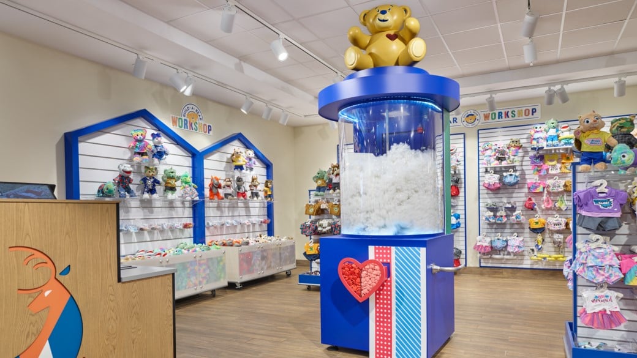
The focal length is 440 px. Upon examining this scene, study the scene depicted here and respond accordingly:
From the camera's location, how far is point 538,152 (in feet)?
22.7

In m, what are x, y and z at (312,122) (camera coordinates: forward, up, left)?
(9.03, 1.17, 0.13)

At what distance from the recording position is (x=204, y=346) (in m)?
3.93

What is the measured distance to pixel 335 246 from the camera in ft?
11.8

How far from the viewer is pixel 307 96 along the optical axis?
7195mm

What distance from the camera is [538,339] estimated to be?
3920 millimetres

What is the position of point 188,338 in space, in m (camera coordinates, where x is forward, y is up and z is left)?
(4.16, -1.52, 1.24)

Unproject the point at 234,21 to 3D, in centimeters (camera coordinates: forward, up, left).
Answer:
(447, 162, 86)

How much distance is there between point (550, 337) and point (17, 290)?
414 centimetres

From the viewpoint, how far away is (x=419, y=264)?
10.6ft

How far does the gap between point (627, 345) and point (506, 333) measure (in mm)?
1089

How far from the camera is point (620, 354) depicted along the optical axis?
306 cm

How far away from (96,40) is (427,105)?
3362 millimetres

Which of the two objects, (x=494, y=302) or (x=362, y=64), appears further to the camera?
(x=494, y=302)

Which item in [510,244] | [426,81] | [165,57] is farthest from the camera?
[510,244]

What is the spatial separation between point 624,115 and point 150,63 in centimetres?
676

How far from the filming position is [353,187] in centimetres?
352

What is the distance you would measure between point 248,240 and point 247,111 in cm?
203

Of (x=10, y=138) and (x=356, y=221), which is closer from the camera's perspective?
(x=356, y=221)

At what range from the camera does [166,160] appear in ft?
19.9

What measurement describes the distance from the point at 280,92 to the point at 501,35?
3.17 meters

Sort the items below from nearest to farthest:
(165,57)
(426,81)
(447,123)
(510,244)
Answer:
(426,81), (447,123), (165,57), (510,244)
